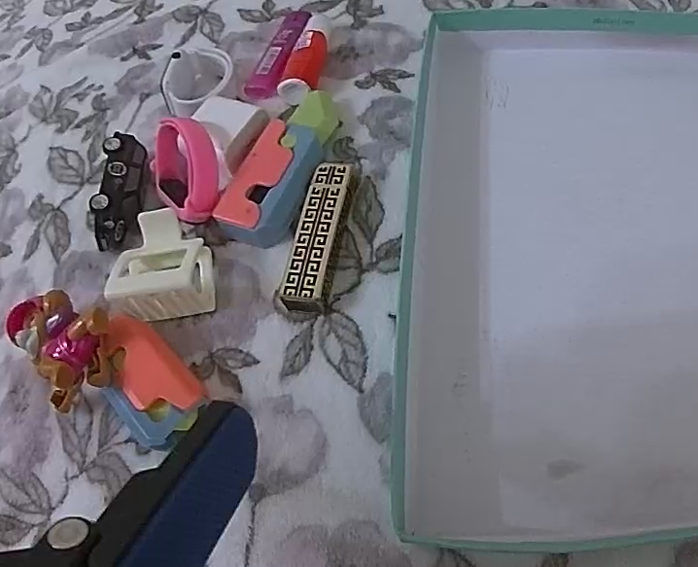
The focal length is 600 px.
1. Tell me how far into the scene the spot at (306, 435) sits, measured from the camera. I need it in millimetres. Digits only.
268
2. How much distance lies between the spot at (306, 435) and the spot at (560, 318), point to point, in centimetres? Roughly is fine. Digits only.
13
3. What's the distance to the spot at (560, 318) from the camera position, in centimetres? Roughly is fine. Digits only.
26
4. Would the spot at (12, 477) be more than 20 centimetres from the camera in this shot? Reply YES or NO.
YES.
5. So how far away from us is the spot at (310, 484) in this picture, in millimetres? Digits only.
256
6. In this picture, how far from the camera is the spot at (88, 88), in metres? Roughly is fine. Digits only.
0.44
